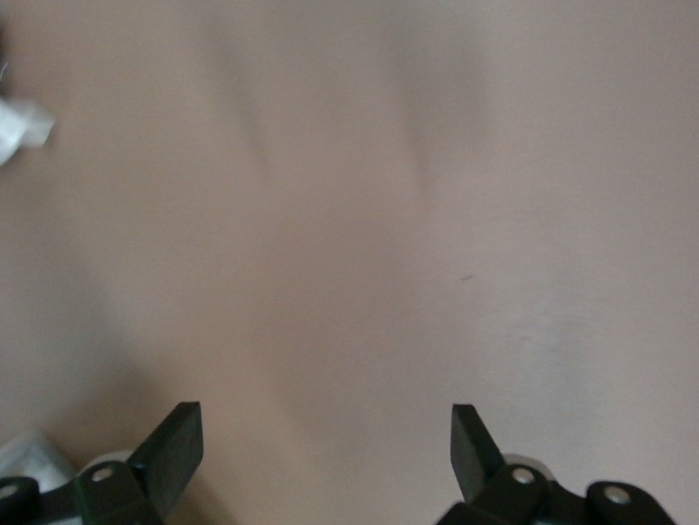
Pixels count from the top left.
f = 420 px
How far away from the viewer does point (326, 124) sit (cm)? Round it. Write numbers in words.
Twenty-five centimetres

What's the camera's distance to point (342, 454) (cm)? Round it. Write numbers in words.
Thirty-four centimetres

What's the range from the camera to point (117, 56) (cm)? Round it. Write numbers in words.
Twenty-six centimetres

